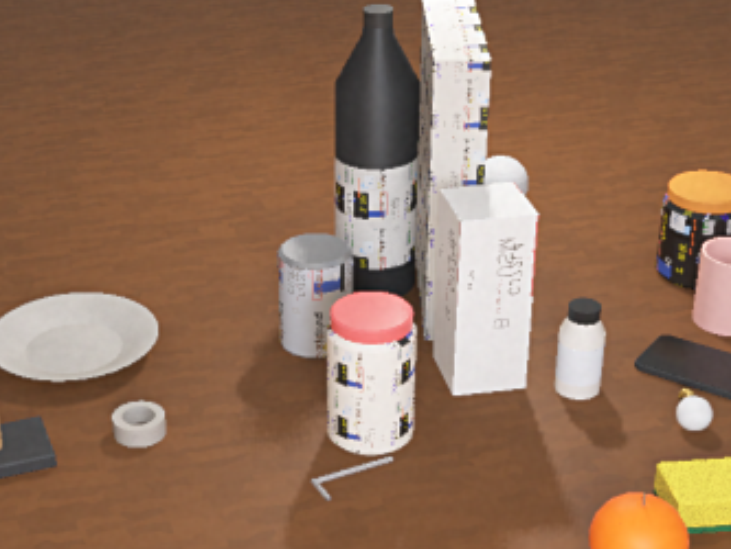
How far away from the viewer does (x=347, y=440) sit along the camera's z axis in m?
1.291

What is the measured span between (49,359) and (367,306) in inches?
14.47

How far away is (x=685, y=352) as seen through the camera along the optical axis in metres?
1.450

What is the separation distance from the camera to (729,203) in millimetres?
1531

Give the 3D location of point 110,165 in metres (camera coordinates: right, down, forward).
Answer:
(-0.338, -0.146, 1.876)

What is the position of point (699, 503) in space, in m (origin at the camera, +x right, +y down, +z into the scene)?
(0.271, 0.188, 1.194)

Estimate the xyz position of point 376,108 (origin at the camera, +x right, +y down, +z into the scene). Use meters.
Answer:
(0.010, -0.167, 1.449)

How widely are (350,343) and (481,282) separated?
15.8 centimetres

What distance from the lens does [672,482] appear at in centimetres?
121.7

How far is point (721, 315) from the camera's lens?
148.7 cm

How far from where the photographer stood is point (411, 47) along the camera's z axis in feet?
7.471

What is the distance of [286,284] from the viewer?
141.5cm

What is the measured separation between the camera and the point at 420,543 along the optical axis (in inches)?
46.84

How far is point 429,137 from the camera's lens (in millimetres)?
1408
